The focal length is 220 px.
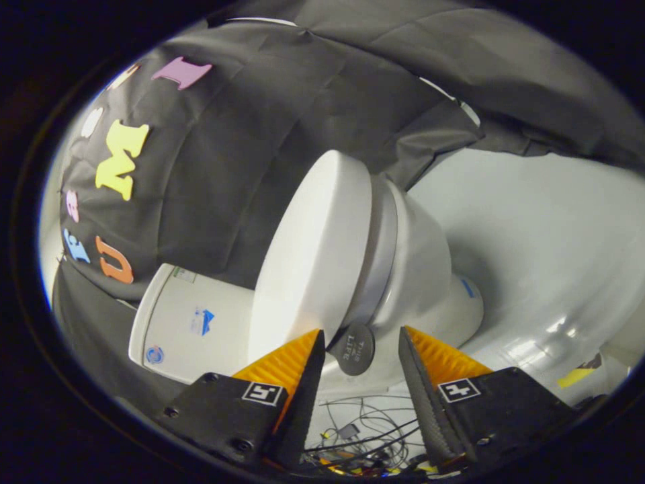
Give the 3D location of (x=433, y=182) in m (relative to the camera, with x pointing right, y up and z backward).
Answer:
(0.461, 0.297, -0.800)

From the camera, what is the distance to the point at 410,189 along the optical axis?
94.4cm

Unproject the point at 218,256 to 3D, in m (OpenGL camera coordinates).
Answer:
(-0.551, -0.082, -1.033)

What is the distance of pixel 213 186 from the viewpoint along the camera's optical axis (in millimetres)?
827

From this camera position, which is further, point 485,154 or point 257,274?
point 257,274

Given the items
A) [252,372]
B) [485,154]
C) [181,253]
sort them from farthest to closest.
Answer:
[181,253] > [485,154] > [252,372]

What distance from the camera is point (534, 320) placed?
0.242 metres

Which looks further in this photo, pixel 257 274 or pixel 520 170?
pixel 257 274

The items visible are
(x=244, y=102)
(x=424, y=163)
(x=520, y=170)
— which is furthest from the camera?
(x=424, y=163)

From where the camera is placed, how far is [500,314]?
1.081ft

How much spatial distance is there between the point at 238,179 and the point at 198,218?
0.283 meters

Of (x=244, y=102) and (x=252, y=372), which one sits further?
(x=244, y=102)

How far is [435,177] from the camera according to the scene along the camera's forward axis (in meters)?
0.804

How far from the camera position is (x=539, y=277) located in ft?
0.898

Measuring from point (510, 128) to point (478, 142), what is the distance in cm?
20.4

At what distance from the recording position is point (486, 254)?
44.0cm

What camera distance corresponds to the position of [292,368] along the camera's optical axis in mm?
99

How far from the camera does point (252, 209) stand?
0.940m

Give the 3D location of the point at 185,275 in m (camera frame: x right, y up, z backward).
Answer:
(-0.405, -0.106, -0.523)

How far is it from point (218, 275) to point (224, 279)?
0.043 meters

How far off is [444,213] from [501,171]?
0.915ft

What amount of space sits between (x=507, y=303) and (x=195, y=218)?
1186 mm

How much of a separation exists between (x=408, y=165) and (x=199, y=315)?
1.026m
